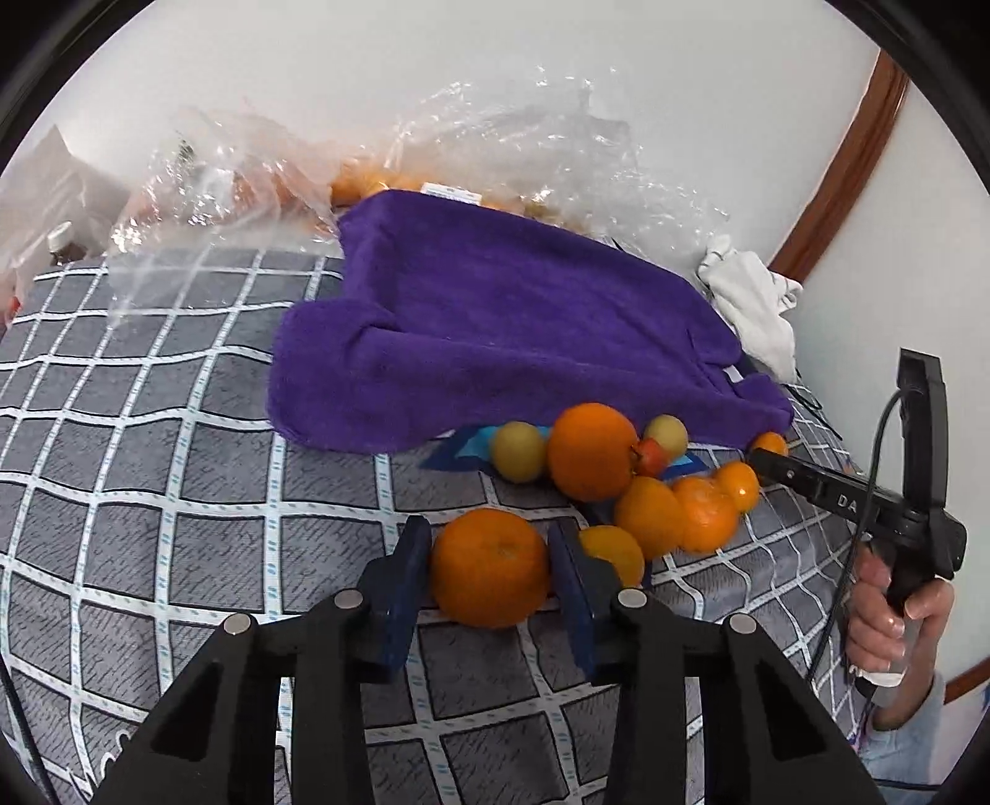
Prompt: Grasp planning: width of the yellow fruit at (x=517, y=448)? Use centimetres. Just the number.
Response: 2.3

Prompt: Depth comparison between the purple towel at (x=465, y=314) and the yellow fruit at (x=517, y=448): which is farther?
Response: purple towel

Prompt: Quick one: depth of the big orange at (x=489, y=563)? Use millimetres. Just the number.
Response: 97

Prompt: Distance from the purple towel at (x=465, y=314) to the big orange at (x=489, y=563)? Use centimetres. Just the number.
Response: 16.6

